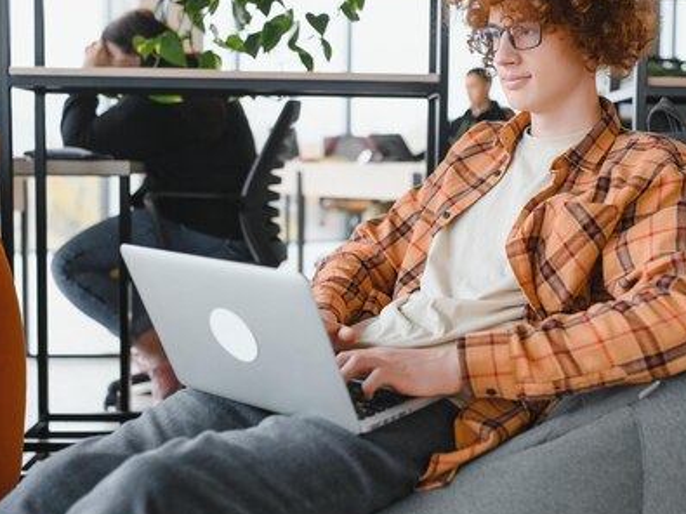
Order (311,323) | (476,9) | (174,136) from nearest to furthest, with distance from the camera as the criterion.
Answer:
1. (311,323)
2. (476,9)
3. (174,136)

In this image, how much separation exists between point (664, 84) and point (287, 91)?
0.79 m

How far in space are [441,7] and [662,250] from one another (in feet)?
3.40

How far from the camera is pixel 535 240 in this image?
51.4 inches

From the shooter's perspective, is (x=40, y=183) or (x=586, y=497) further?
(x=40, y=183)

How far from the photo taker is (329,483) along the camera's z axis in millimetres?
1104

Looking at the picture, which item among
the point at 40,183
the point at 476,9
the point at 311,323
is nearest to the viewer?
the point at 311,323

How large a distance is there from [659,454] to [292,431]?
0.42m

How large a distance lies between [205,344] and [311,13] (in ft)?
4.59

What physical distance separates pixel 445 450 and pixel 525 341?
184 mm

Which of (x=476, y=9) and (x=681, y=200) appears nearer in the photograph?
(x=681, y=200)

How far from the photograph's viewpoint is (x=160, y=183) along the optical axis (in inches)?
110

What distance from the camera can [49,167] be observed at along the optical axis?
2.51 meters

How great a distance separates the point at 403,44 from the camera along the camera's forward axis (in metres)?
8.18

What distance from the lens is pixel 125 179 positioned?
2680 millimetres

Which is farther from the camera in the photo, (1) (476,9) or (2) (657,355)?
(1) (476,9)

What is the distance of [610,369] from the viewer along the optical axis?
1125 mm

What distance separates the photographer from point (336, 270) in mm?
1554

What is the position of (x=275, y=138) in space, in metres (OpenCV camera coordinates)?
(-0.19, -0.34, 2.82)

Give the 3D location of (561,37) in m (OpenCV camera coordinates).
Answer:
(0.31, -0.31, 1.38)

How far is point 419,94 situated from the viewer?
2093mm

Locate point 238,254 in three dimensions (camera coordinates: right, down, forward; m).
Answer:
(-0.29, -0.01, 2.83)

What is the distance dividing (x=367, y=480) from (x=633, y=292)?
1.24 ft
